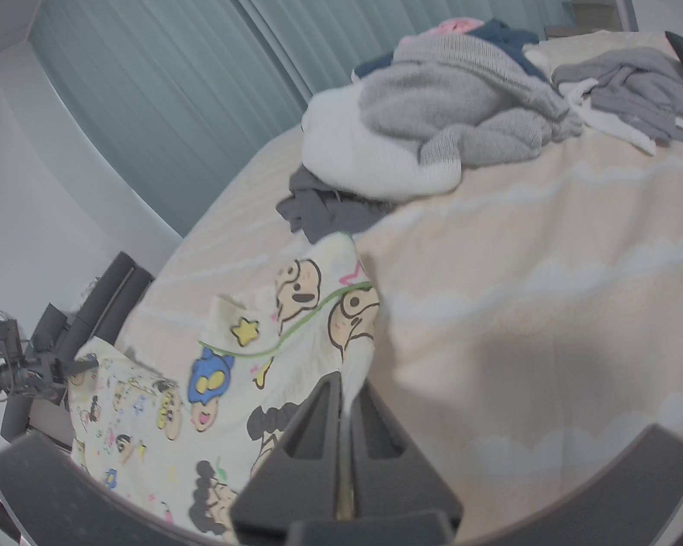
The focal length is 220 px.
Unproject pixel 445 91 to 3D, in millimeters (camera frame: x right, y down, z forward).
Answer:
(88, -148, 141)

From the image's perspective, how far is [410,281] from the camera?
0.13 m

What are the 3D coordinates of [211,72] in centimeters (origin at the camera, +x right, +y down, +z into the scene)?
(-70.8, -107.0, 81.9)

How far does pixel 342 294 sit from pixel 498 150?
169 mm

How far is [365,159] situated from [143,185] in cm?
209.7

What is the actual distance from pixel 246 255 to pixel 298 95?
1.12 metres

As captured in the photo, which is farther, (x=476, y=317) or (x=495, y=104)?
(x=495, y=104)

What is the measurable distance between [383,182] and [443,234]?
6.1 cm

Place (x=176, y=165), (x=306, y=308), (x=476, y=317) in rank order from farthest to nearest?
(x=176, y=165) → (x=306, y=308) → (x=476, y=317)

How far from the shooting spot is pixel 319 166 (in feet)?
0.60

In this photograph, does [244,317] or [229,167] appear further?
[229,167]

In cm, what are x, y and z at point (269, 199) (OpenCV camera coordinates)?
(-12.2, -12.5, 35.8)

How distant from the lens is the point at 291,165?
0.43 meters

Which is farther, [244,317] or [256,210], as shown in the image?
[256,210]

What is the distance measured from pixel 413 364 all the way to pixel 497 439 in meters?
0.05

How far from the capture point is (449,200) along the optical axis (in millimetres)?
151

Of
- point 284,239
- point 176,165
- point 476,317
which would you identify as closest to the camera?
point 476,317

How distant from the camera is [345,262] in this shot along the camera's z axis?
0.12m

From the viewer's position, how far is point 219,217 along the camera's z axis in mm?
479

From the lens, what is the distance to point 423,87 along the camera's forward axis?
144 millimetres

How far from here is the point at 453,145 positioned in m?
0.14

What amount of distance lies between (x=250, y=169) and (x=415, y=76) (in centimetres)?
69.5

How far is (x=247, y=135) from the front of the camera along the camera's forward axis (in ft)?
3.71
